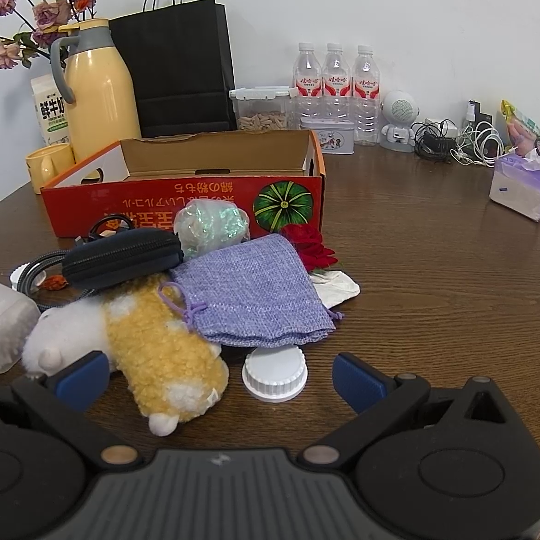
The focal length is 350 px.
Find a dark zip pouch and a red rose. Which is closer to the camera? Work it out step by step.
Dark zip pouch: at (101, 263), depth ≈ 18.4 cm
Red rose: at (307, 240), depth ≈ 28.9 cm
Depths: 18.4 < 28.9
Closer: dark zip pouch
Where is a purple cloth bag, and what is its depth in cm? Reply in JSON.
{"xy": [248, 294], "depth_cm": 21.3}
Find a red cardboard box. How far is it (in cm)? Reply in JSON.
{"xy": [271, 159], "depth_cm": 52.8}
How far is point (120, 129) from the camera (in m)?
0.580
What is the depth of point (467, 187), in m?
0.461
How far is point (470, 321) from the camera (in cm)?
22.6
